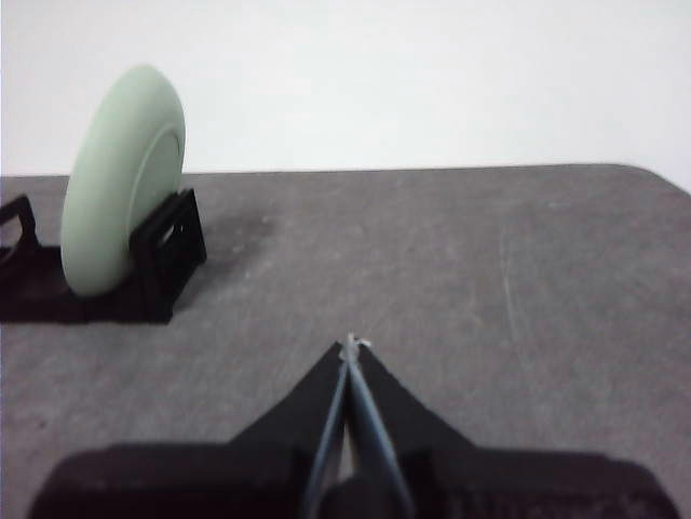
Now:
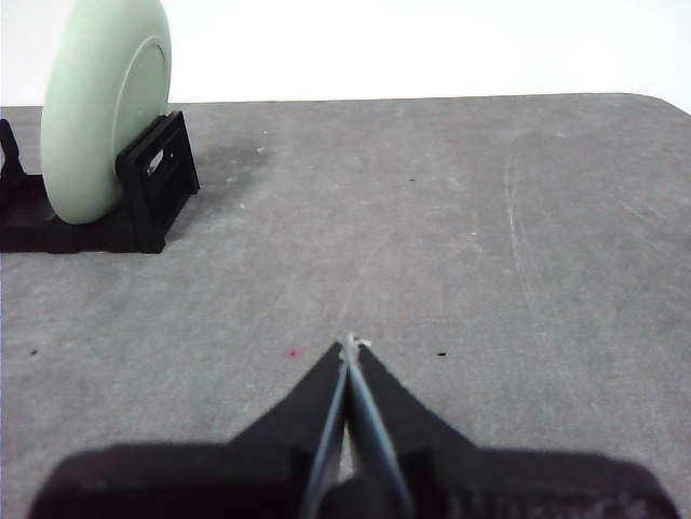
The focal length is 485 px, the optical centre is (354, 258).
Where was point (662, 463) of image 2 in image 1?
out of view
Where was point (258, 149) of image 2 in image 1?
[263, 219]
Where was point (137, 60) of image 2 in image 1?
[155, 145]
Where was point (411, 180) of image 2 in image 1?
[410, 249]
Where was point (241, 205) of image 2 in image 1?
[246, 275]
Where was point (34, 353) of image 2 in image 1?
[42, 425]
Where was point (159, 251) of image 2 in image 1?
[166, 321]
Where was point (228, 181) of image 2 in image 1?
[234, 250]
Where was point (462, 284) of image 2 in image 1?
[461, 356]
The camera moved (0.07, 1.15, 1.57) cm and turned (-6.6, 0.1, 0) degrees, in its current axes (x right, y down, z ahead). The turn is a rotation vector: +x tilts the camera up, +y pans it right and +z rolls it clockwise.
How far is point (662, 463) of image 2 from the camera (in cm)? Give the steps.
In image 1: out of view, so can't triangulate
Estimated depth ≈ 22.8 cm
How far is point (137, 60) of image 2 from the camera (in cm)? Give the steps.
In image 1: (155, 145)
Lens distortion: small
With the camera's turn undone = (155, 145) rotated by (6.6, -0.1, 0) degrees = (147, 84)
Disparity in y = 84 − 60 = 24 px
Pixels from centre = 84 − 258 = -174 px
Depth = (focal length × move down − pixels from centre × move ahead) / disparity = (485 × 1.15 − (-174) × 1.57) / 24 = (557.75 − (-273.18)) / 24 = 830.93 / 24 = 34.6 cm
